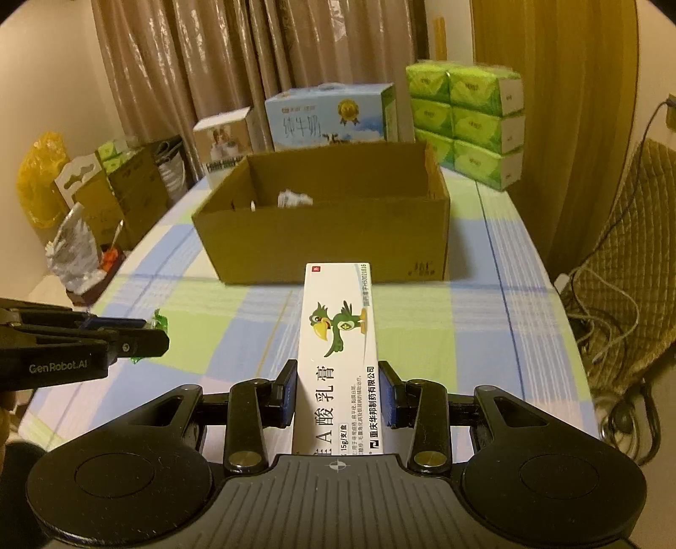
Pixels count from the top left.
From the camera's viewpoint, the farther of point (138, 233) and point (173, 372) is point (138, 233).
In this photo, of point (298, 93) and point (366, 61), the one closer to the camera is point (298, 93).
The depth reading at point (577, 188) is 673 mm.
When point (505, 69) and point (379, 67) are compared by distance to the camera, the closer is point (505, 69).
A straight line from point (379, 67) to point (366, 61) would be 73 mm long.
